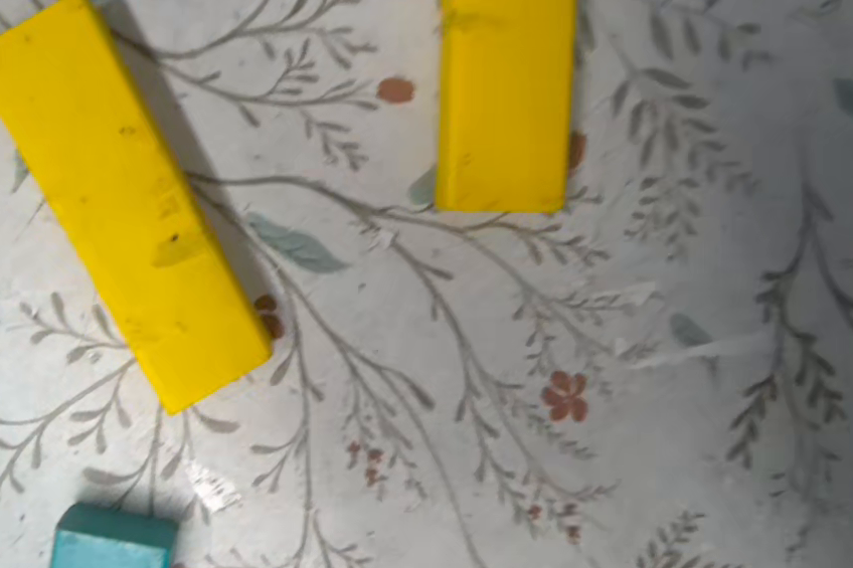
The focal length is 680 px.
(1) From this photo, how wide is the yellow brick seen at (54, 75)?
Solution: 3.0 centimetres.
